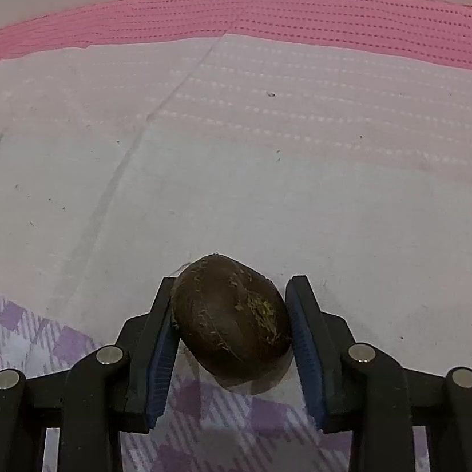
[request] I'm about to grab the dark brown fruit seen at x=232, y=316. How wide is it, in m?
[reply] That'd be about 0.032 m.
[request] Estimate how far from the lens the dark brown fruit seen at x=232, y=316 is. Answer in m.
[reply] Depth: 0.092 m.
